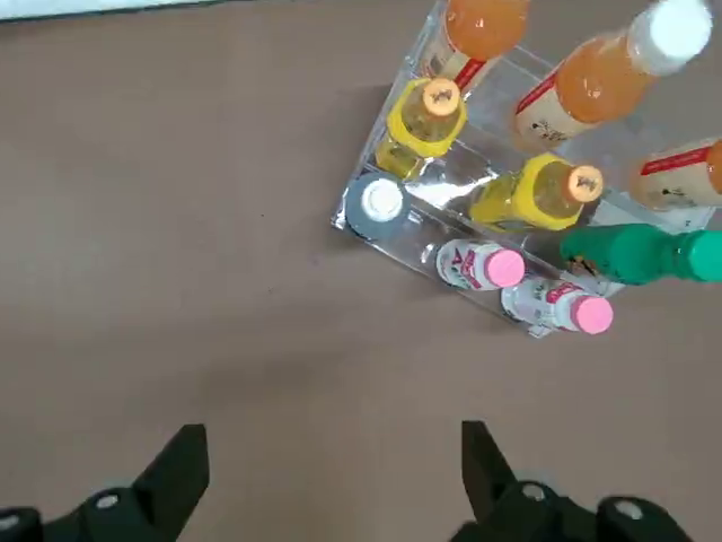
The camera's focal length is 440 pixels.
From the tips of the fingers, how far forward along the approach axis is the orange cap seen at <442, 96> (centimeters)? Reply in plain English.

The orange cap seen at <442, 96> lies ahead of the gripper tips, along the gripper axis, by 19.1 centimeters.

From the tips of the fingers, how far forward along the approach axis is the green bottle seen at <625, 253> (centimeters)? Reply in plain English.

The green bottle seen at <625, 253> lies ahead of the gripper tips, along the gripper axis, by 28.3 centimeters.

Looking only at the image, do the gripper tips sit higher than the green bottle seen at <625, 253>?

No.

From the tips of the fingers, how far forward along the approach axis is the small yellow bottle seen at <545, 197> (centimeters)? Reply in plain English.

The small yellow bottle seen at <545, 197> lies ahead of the gripper tips, along the gripper axis, by 22.7 centimeters.

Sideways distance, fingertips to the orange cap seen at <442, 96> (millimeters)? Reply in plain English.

Compared with the fingertips, the orange cap seen at <442, 96> sits off to the side by 68 millimeters right.

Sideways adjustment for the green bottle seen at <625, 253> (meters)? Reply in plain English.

The off-center distance of the green bottle seen at <625, 253> from the gripper centerline is 0.269 meters right.

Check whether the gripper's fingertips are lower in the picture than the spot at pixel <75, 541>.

No.

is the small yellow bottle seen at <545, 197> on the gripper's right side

yes

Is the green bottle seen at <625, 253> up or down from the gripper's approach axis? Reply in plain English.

In the tool frame, pointing straight at the green bottle seen at <625, 253> requires the gripper to move up.

